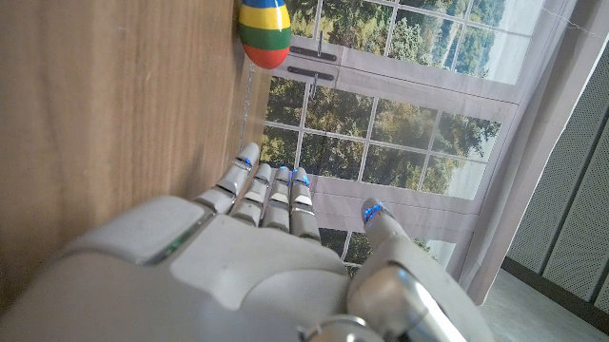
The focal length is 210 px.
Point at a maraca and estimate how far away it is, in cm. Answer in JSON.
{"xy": [265, 34], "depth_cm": 21.6}
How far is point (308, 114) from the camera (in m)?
0.59
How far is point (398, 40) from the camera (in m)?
0.57
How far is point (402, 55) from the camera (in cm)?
58.1
